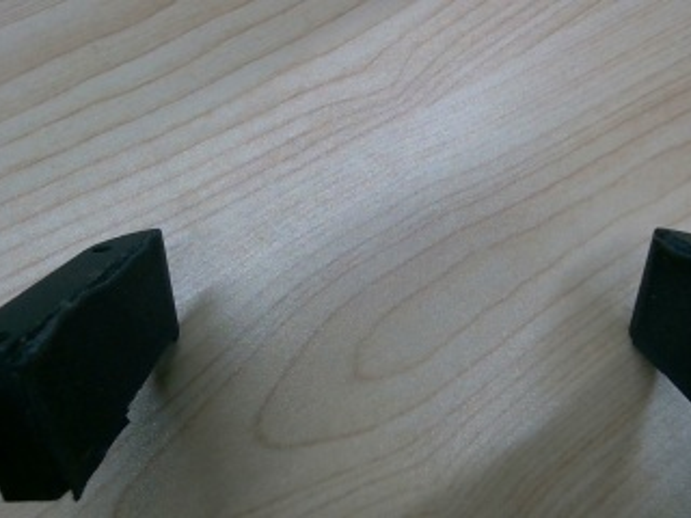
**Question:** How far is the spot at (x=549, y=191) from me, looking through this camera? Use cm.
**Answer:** The camera is 10.7 cm from the spot at (x=549, y=191).

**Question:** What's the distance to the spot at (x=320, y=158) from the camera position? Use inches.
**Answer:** I'd estimate 4.4 in.

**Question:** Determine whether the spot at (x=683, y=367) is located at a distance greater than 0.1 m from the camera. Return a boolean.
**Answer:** False

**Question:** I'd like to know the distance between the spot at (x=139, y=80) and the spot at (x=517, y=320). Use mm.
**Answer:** Just about 110 mm.

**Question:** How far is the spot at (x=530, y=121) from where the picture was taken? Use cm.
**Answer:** About 11.5 cm from the camera.

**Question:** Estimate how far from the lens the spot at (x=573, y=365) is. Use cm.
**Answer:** I'd say 9.2 cm.

